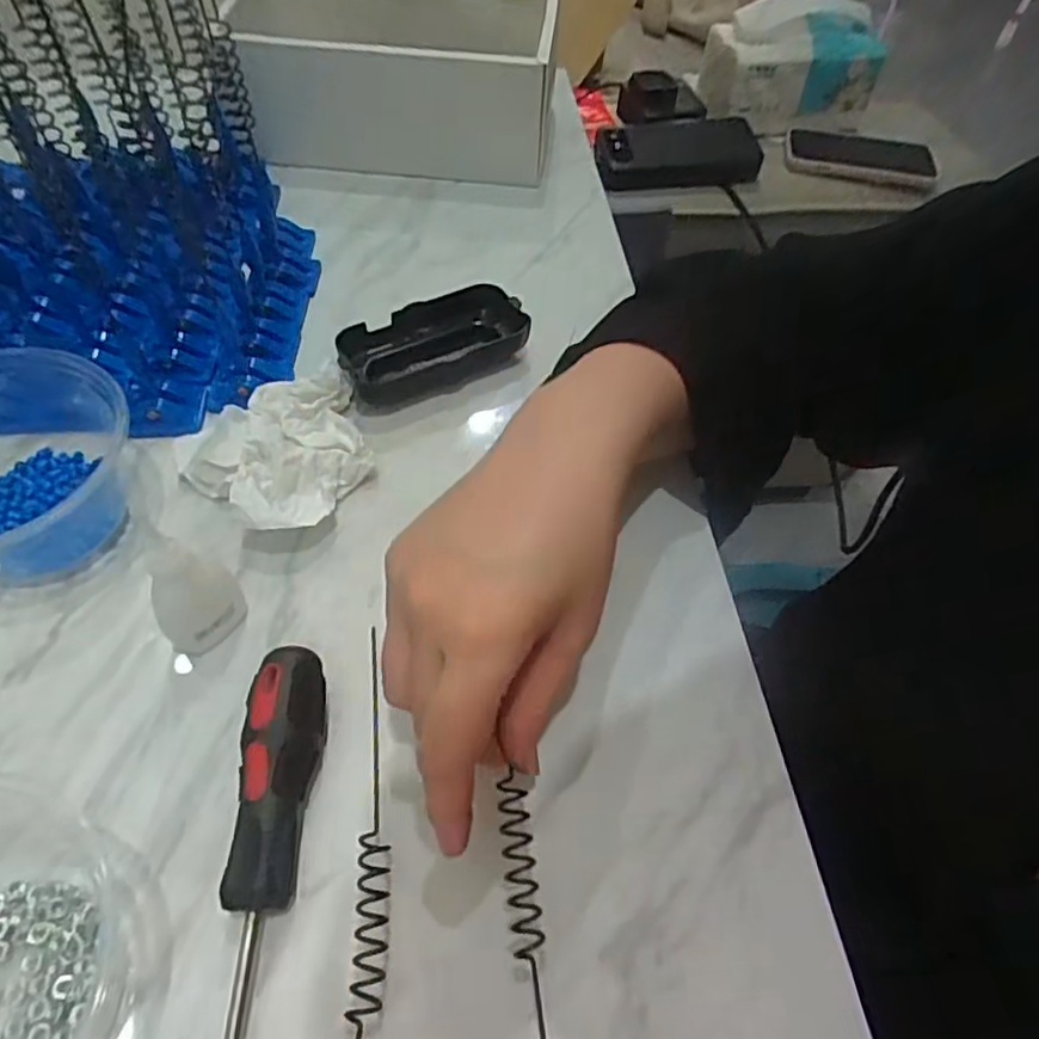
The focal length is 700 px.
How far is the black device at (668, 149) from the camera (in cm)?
68.5
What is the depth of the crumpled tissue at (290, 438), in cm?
36.2
